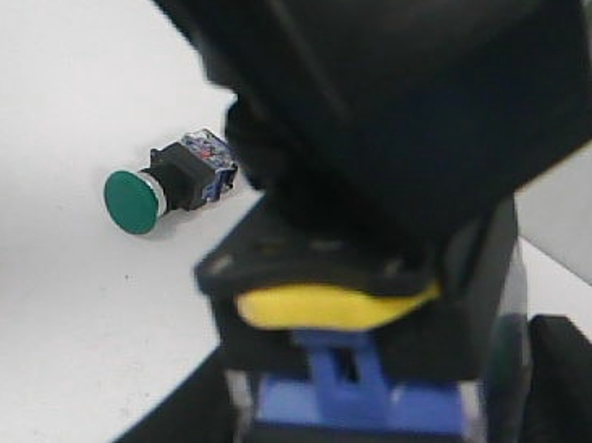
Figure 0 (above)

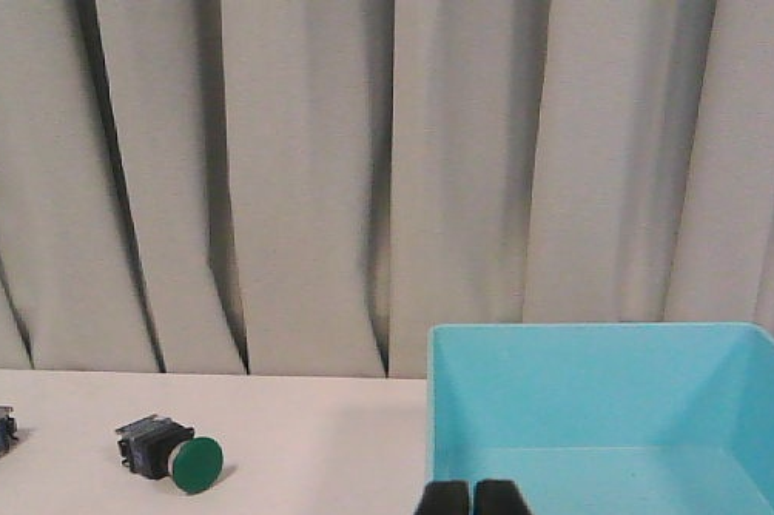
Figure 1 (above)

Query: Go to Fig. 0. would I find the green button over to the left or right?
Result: left
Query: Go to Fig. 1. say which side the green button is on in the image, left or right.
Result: left
